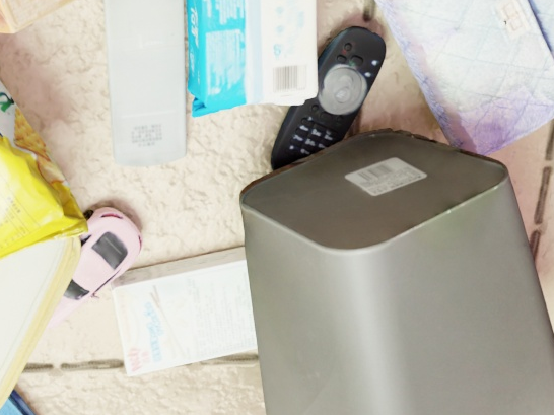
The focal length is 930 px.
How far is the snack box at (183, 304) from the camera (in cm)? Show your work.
Edges: (116, 324), (251, 297)
Real size across the line of sight ≈ 11.2 cm
Size in pixels = √((251 - 116)² + (324 - 297)²) = 138 px
Depth = focal length · real size / size in pixels = 930 · 11.2 / 138 = 75.5 cm
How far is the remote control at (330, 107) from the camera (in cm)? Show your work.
Edges: (357, 26), (275, 170)
Real size across the line of sight ≈ 13.0 cm
Size in pixels = √((357 - 275)² + (170 - 26)²) = 166 px
Depth = focal length · real size / size in pixels = 930 · 13.0 / 166 = 72.8 cm
